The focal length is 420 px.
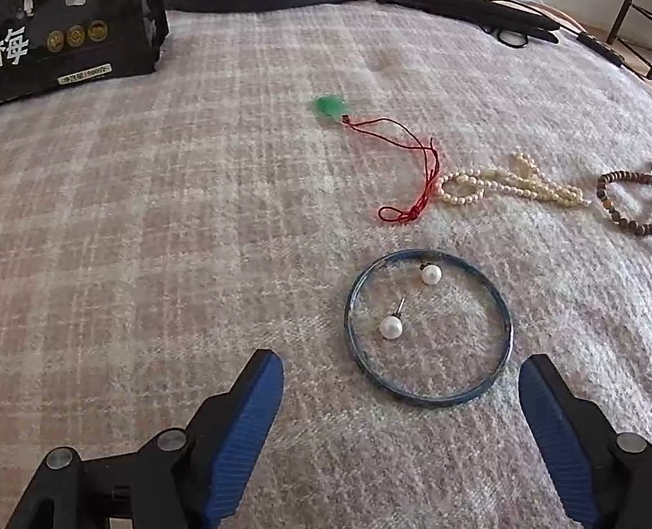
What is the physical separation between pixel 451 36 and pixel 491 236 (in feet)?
0.852

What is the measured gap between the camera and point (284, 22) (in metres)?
0.332

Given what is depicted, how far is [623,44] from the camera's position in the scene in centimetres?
135.6

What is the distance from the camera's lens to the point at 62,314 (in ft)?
0.507

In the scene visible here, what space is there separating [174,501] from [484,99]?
11.99 inches

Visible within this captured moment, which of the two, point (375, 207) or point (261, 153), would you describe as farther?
point (261, 153)

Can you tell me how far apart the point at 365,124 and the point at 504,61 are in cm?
19.3

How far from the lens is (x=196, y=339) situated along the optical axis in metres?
0.154

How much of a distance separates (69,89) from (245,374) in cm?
29.4

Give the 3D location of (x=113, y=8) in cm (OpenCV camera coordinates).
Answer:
(-16.0, -17.5, 22.5)

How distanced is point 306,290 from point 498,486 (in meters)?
0.107

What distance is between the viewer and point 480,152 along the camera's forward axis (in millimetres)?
232

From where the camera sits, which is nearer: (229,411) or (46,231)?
(229,411)

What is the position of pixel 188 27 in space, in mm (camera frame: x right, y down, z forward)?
(-135, -212, 322)

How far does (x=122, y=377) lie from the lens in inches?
5.58

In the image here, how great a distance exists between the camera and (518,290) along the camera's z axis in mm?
174

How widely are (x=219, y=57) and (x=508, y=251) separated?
9.89 inches

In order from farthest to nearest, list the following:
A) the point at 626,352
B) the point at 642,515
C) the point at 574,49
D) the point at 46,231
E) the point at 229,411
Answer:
the point at 574,49
the point at 46,231
the point at 626,352
the point at 229,411
the point at 642,515

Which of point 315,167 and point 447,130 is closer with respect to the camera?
point 315,167

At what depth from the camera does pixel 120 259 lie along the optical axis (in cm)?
17.3

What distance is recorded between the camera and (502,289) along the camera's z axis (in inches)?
6.86

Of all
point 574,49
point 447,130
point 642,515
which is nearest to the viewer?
point 642,515

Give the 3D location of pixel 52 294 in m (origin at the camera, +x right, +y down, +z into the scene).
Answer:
(-0.127, 0.015, 0.159)
